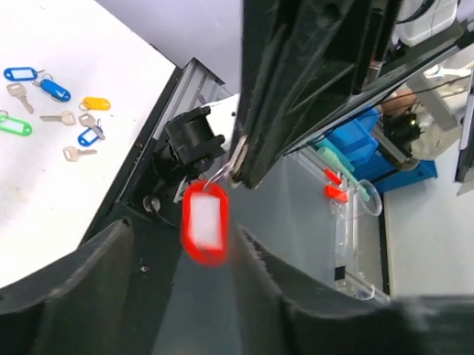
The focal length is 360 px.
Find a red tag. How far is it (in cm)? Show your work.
Position in the image: (205, 204)
Edges: (203, 264), (206, 181)
Size in pixels = √((206 - 203)² + (264 - 181)²) = 83 px
Physical size ≈ 4.1 cm
Depth = focal length · physical size / size in pixels = 360 · 4.1 / 83 = 17.8 cm
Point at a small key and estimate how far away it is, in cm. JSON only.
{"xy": [16, 90], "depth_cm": 52.7}
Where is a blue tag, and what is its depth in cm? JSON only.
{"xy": [50, 87], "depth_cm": 55.6}
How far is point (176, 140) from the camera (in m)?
0.522
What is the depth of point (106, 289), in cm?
11.0
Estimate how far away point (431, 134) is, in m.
1.331
